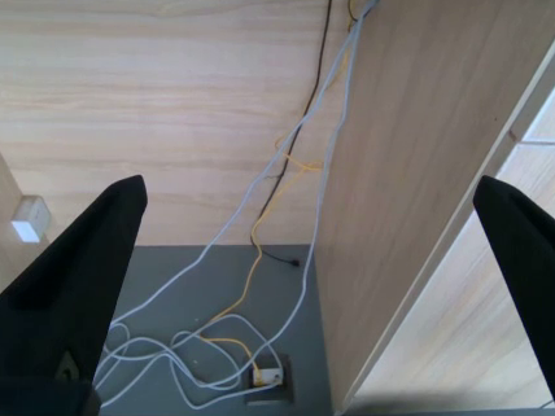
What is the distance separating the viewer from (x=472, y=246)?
439 mm

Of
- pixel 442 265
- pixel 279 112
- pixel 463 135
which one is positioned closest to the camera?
pixel 463 135

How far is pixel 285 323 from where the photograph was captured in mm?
1046

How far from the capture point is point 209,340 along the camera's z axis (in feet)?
3.33

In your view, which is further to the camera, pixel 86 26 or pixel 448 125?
pixel 86 26

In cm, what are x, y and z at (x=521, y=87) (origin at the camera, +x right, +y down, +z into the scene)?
(19.0, -9.4, 33.7)

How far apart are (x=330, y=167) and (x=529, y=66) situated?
2.155 ft

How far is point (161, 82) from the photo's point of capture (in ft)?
2.68

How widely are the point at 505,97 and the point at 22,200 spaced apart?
39.05 inches

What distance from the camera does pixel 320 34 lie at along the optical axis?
2.474 feet

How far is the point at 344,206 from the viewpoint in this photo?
0.86 meters

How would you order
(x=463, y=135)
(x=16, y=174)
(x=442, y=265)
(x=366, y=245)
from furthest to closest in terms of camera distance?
(x=16, y=174), (x=366, y=245), (x=442, y=265), (x=463, y=135)

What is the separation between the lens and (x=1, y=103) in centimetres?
83.7

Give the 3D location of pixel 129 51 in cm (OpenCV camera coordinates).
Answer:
(-26.1, -27.6, 77.1)

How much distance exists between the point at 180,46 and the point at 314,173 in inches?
15.58

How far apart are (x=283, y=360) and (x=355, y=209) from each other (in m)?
0.43

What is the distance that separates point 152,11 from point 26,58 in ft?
0.82

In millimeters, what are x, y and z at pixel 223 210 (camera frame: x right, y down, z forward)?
(-131, 9, 1080)

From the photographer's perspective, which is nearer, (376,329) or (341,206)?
(376,329)

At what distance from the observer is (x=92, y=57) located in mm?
777

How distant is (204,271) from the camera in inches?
44.10

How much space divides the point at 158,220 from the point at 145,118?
0.31 meters

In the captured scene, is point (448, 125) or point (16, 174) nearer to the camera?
point (448, 125)
